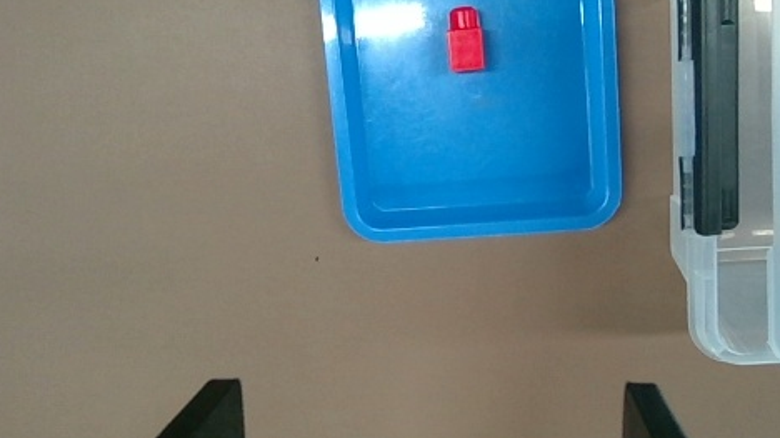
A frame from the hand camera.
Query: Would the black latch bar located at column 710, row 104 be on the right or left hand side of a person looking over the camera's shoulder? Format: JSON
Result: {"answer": "right"}
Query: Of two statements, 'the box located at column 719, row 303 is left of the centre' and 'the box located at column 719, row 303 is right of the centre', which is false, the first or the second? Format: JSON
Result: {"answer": "the first"}
